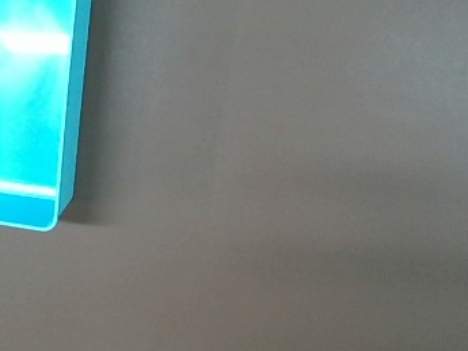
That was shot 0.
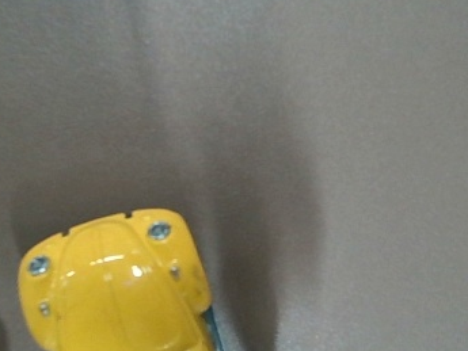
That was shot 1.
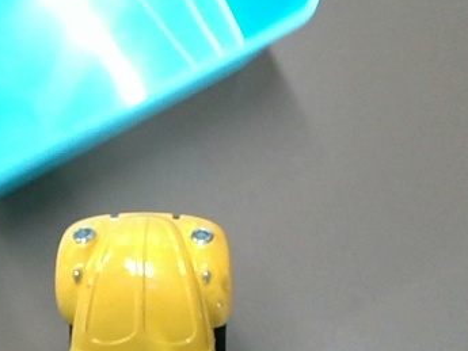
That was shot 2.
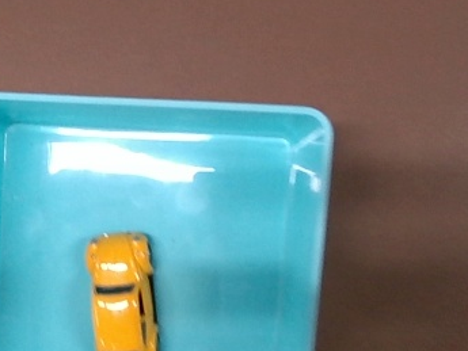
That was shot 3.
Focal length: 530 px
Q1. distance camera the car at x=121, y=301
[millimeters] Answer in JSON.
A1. {"estimate_mm": 359}

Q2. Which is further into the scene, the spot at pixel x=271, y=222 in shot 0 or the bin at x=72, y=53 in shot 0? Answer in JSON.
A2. {"estimate": "spot at pixel x=271, y=222 in shot 0"}

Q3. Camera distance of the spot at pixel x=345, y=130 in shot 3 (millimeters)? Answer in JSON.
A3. {"estimate_mm": 396}

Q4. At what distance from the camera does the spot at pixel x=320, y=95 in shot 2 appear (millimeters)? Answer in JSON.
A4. {"estimate_mm": 324}

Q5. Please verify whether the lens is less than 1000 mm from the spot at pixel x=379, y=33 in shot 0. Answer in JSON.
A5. {"estimate": true}

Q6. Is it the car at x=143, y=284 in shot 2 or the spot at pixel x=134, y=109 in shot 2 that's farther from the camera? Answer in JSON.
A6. {"estimate": "spot at pixel x=134, y=109 in shot 2"}

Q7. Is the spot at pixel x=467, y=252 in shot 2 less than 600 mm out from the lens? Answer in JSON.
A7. {"estimate": true}

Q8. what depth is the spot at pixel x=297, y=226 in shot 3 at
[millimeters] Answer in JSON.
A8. {"estimate_mm": 357}

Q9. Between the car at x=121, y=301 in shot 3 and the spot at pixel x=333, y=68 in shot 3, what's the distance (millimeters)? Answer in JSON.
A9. {"estimate_mm": 226}

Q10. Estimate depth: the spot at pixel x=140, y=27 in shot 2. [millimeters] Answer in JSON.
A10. {"estimate_mm": 310}

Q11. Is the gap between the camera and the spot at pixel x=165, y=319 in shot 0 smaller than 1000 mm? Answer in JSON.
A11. {"estimate": true}

